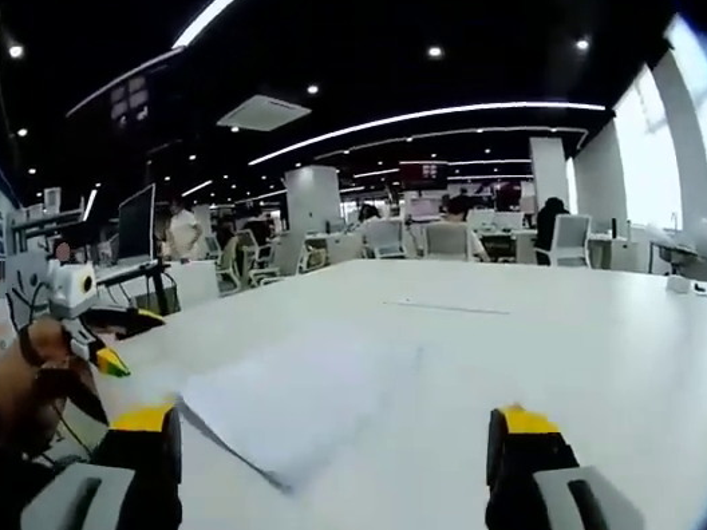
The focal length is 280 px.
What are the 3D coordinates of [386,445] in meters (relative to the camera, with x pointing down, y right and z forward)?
(0.154, 0.031, 0.207)

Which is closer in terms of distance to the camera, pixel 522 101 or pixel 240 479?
pixel 240 479

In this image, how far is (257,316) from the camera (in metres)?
0.60

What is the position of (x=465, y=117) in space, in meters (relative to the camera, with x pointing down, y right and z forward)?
(-2.684, 2.036, 4.302)

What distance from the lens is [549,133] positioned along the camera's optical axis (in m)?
4.07

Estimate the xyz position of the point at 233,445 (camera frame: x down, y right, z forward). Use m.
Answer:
(0.163, -0.108, 0.202)

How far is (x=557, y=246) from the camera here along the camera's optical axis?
1.98 m

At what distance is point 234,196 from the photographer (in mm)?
5151

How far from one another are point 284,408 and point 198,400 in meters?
0.10

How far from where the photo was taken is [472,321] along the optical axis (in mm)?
471

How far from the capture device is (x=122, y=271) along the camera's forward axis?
608 millimetres

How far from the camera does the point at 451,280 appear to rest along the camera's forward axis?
31.35 inches

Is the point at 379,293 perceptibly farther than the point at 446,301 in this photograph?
Yes

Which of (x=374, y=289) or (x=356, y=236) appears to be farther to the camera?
(x=356, y=236)

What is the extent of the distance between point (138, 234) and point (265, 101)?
2758mm

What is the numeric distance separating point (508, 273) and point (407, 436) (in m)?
0.78

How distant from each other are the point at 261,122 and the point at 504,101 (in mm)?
3449

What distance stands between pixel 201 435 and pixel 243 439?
48mm

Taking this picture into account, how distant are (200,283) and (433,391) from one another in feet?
7.16

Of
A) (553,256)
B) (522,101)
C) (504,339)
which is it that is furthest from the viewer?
(522,101)

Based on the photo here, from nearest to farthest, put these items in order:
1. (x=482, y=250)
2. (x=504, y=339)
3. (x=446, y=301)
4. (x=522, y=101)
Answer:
(x=504, y=339), (x=446, y=301), (x=482, y=250), (x=522, y=101)

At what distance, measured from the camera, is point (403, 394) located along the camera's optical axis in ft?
0.93

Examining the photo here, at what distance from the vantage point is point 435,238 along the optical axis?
2447 mm
